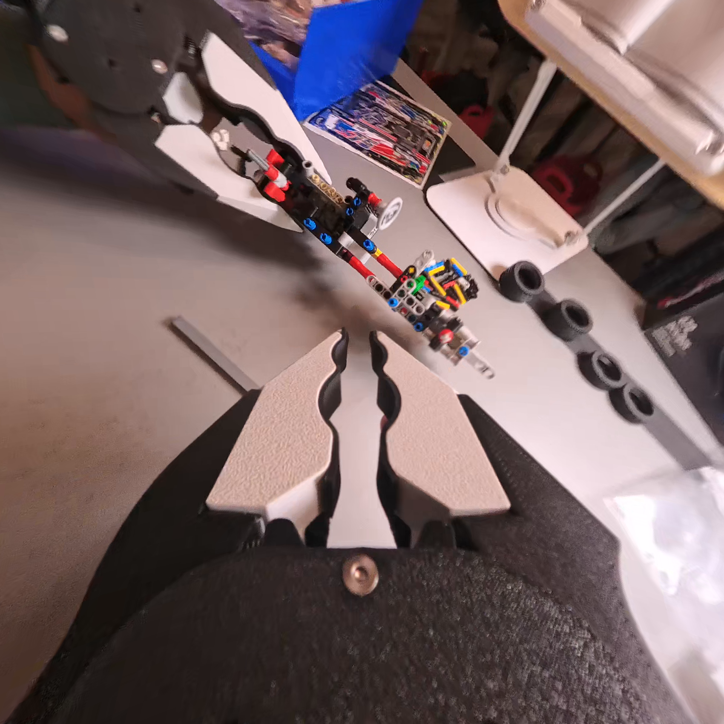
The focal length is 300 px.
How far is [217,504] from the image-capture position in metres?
0.06

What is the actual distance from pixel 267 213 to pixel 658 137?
1.034 ft

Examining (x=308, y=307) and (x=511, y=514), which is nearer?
(x=511, y=514)

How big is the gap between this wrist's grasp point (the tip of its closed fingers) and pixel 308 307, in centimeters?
12.1

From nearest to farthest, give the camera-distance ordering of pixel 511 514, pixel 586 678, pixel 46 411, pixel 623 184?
pixel 586 678 < pixel 511 514 < pixel 46 411 < pixel 623 184

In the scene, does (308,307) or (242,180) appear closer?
(242,180)

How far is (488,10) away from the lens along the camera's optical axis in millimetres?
1301

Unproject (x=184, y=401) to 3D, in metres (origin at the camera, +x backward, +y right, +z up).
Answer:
(-0.202, -0.118, -0.026)

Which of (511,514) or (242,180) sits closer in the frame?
(511,514)

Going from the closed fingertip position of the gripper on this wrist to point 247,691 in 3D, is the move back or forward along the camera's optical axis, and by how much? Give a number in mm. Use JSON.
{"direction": "back", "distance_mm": 114}

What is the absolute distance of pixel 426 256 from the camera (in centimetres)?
22.0

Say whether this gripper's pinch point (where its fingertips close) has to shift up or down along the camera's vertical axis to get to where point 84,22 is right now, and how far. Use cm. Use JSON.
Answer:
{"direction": "up", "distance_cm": 15.6}

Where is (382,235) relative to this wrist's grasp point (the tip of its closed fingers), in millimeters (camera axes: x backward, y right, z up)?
(-171, 22, 121)

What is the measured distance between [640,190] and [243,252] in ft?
6.54

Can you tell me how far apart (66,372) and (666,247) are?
2.77 m

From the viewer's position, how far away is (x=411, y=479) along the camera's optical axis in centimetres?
6.9

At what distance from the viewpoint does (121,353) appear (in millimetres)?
203

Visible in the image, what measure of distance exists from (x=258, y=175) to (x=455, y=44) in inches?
88.33

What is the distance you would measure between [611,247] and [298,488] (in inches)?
87.07

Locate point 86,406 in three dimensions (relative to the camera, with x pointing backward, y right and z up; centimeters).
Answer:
(-18.5, -16.8, -2.7)

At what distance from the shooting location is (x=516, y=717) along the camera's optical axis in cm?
3.7

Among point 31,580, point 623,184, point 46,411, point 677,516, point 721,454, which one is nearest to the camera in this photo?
point 31,580

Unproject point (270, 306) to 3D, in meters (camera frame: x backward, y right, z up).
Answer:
(-0.250, -0.075, 0.046)

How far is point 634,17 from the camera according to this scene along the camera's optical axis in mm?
226

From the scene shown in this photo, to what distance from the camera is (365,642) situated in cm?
4.3

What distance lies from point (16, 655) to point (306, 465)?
191mm

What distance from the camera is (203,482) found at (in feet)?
0.22
